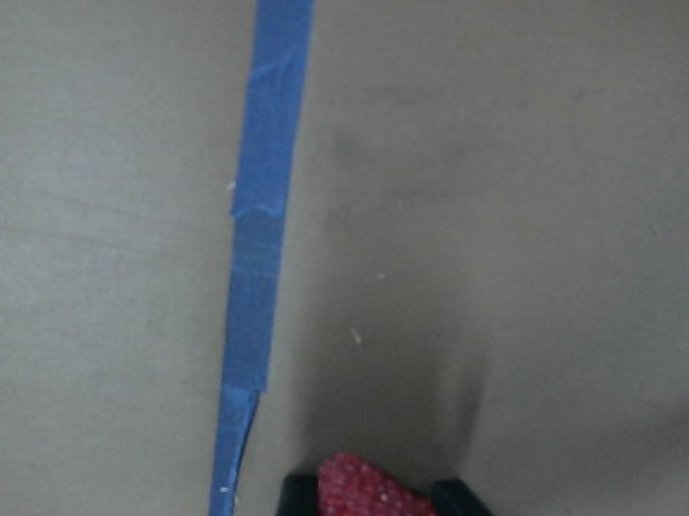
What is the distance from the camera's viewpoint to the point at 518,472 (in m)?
0.147

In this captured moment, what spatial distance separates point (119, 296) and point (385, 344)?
5.6cm

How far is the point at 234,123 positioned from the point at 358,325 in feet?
0.156

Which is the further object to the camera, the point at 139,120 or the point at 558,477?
the point at 558,477

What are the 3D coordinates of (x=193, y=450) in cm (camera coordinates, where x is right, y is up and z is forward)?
(-3.4, -4.4, 14.7)

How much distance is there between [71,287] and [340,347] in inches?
2.26

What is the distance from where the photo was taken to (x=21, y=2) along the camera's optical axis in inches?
4.66

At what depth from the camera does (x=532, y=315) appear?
13.5cm

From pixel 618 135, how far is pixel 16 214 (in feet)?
0.386

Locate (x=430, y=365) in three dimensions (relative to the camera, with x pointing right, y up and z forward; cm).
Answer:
(1.8, -2.3, 13.9)

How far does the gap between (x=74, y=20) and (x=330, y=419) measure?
0.094 metres

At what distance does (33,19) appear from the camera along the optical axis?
0.119 metres

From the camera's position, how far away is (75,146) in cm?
12.6

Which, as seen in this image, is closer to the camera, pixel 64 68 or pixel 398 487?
pixel 64 68

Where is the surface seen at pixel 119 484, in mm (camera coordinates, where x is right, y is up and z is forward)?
(-52, -53, 150)

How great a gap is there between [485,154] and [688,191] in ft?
0.128

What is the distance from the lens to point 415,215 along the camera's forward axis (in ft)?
0.423

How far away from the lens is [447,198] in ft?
0.419

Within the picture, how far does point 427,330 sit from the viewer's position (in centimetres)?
13.6

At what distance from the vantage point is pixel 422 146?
12.5 cm

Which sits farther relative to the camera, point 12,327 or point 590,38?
point 12,327
